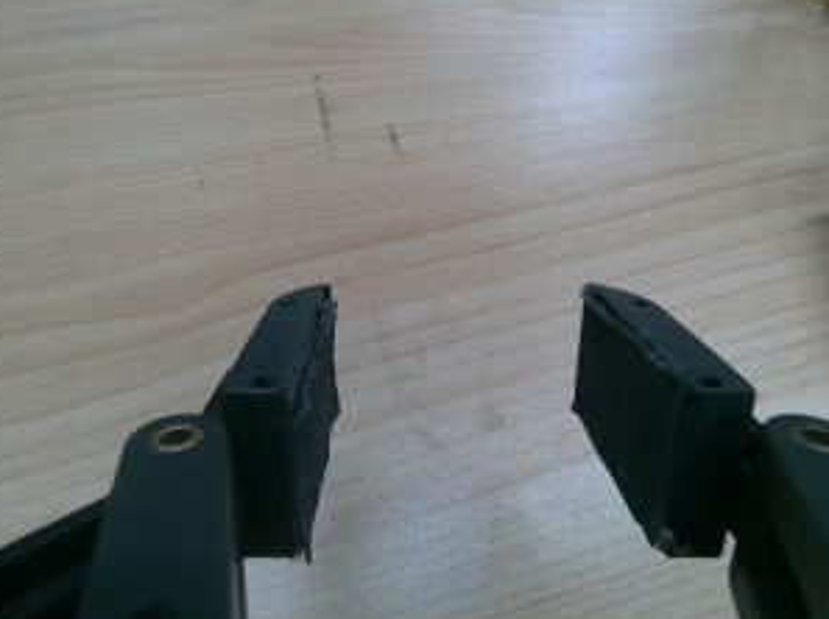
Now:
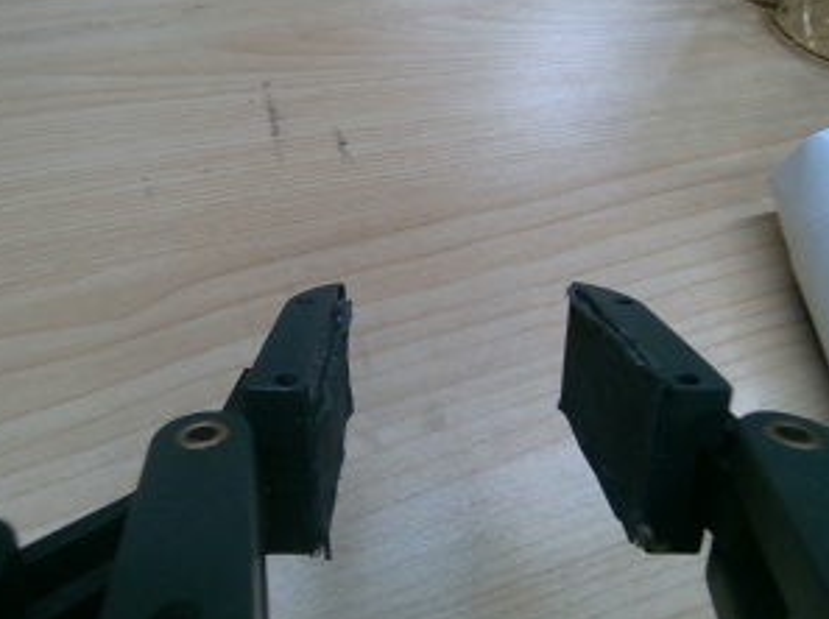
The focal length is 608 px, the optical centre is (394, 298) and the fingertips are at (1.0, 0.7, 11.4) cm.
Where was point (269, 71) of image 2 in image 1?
[319, 64]
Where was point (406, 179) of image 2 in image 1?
[459, 174]
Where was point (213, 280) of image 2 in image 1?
[266, 273]
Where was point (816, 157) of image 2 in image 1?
out of view
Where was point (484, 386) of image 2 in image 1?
[543, 385]
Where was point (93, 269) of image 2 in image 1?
[148, 260]
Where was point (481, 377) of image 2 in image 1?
[540, 376]
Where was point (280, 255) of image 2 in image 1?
[333, 249]
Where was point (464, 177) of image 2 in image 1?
[519, 171]
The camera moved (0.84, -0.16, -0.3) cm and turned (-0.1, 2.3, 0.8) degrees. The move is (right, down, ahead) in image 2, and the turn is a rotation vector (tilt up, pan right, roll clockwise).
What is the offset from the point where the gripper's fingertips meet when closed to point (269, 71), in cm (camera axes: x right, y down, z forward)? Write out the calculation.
In image 1: (319, 64)
Lens distortion: small
With the camera's turn undone = (319, 64) rotated by (0.1, -2.3, -0.8) degrees = (291, 63)
Disparity in x = 291 − 269 = 22 px
Pixels from centre = 291 − 394 = -103 px
Depth = (focal length × move right − pixels from centre × move ahead) / disparity = (608 × 0.84 − (-103) × (-0.3)) / 22 = (510.72 − 30.9) / 22 = 479.82 / 22 = 21.8 cm
Right of the camera = (x − centre x) × depth / focal length = (269 − 394) × 21.8 / 608 = -4.5 cm
Down from the camera = (y − centre y) × depth / focal length = (71 − 298) × 21.8 / 608 = -8.1 cm
From the fingertips = (right, down, depth) − fingertips = (-4.5, -8.1, 21.8) − (1.0, 0.7, 11.4) = (-5.5, -8.8, 10.4) cm
Between the fingers? no
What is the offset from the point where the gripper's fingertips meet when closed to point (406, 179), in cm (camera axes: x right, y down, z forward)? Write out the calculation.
In image 1: (459, 174)
Lens distortion: small
With the camera's turn undone = (459, 174) rotated by (0.1, -2.3, -0.8) degrees = (433, 173)
Disparity in x = 433 − 406 = 27 px
Pixels from centre = 433 − 394 = 39 px
Depth = (focal length × move right − pixels from centre × move ahead) / disparity = (608 × 0.84 − 39 × (-0.3)) / 27 = (510.72 − (-11.7)) / 27 = 522.42 / 27 = 19.3 cm
Right of the camera = (x − centre x) × depth / focal length = (406 − 394) × 19.3 / 608 = 0.4 cm
Down from the camera = (y − centre y) × depth / focal length = (179 − 298) × 19.3 / 608 = -3.8 cm
From the fingertips = (right, down, depth) − fingertips = (0.4, -3.8, 19.3) − (1.0, 0.7, 11.4) = (-0.6, -4.5, 7.9) cm
Between the fingers? no
